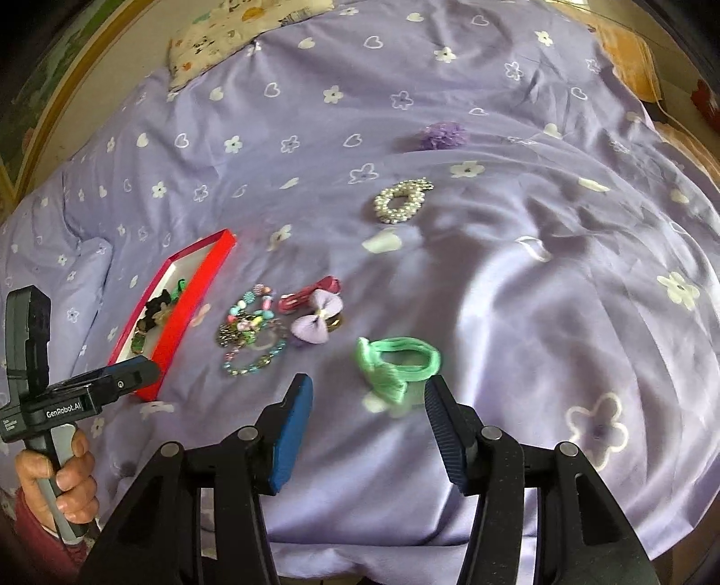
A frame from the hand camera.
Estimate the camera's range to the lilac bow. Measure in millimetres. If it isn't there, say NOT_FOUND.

199 millimetres

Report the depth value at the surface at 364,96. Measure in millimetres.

433 millimetres

